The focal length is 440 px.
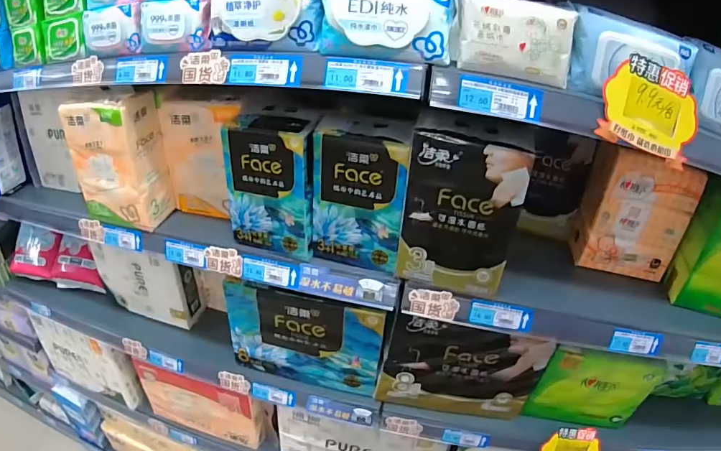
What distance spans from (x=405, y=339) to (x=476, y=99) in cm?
46.8

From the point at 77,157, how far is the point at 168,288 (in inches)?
15.35

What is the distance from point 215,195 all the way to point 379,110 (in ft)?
1.12

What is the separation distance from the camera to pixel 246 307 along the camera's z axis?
2.757 ft

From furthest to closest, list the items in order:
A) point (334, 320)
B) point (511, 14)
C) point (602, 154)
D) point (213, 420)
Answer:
point (213, 420), point (334, 320), point (602, 154), point (511, 14)

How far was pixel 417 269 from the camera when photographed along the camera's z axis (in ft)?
2.14

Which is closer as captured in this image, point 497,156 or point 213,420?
point 497,156

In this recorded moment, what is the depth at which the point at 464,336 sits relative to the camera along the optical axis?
2.520ft

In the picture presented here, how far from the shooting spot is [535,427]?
859 mm

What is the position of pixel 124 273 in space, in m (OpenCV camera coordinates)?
(-0.575, 0.116, 0.968)

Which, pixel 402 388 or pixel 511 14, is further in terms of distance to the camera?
pixel 402 388

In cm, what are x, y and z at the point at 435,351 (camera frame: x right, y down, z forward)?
(14.3, 23.3, 79.5)

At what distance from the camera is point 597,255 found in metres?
0.73

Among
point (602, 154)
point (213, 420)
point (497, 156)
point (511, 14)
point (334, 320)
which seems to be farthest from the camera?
point (213, 420)

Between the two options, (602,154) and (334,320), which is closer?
(602,154)

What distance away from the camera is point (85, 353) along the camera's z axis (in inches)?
43.97

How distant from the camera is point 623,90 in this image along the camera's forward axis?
44.4 centimetres

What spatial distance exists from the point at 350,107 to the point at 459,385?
56.8 centimetres

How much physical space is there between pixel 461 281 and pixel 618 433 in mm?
642

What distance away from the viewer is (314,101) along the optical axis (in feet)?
2.28

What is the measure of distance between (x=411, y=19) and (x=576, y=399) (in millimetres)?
808

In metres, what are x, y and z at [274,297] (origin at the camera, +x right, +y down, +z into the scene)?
(-0.160, 0.134, 0.809)

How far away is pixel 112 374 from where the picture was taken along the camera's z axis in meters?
1.12
